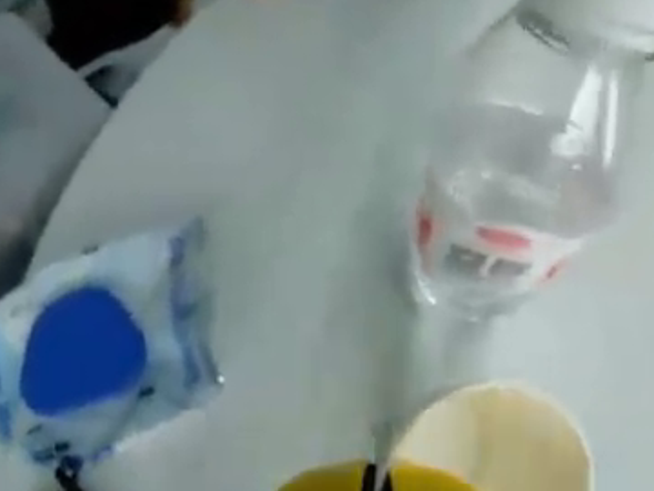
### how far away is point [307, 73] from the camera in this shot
27.6 cm.

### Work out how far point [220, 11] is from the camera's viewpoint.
34.9 cm.

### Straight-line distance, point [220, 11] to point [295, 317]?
34.3 cm.

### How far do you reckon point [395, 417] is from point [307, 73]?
24.4 cm.

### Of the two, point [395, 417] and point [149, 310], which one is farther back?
Point [149, 310].

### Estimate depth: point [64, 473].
15.9 cm.

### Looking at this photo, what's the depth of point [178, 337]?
17.7 cm.

